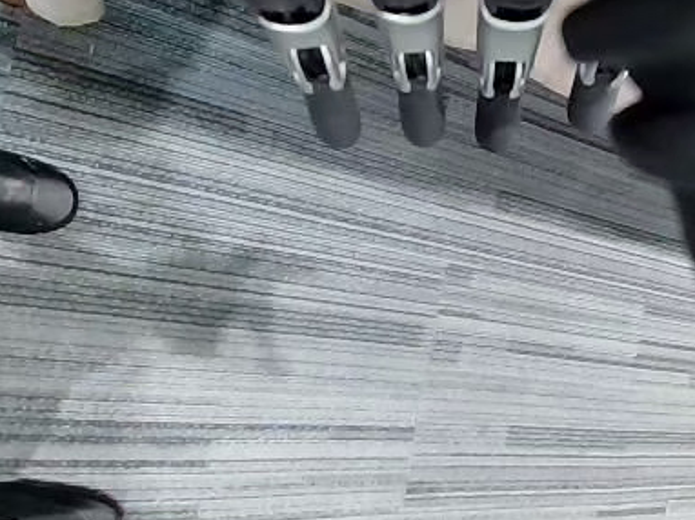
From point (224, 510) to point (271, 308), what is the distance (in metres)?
0.22

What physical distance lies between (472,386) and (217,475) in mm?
312

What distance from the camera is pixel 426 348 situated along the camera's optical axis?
0.69m

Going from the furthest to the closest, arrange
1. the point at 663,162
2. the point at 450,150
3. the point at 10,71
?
the point at 450,150, the point at 10,71, the point at 663,162

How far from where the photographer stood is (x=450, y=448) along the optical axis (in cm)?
71.6

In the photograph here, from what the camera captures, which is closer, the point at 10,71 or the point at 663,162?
the point at 663,162

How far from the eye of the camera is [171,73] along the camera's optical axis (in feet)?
1.83

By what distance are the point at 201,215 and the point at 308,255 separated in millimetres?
116

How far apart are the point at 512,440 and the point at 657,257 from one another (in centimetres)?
36.3

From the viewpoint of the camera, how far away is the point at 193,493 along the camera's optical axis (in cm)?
62.4

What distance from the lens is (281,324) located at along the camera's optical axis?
625 millimetres

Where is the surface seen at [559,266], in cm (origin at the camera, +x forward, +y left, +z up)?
(73.3, -29.5, -1.0)

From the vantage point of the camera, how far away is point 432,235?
665mm

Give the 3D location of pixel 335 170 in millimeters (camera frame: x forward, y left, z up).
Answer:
(617, 11, 100)

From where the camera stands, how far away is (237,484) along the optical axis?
0.64 metres

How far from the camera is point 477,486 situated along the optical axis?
2.424ft

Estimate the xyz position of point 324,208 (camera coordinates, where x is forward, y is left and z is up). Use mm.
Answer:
(620, 23, 58)

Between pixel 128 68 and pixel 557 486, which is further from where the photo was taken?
pixel 557 486

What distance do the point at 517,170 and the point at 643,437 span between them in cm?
49.8

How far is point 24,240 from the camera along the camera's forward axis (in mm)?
548

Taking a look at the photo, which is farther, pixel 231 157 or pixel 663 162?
pixel 231 157

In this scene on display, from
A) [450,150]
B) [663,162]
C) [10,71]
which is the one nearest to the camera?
[663,162]

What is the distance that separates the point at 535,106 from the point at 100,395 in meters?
0.58
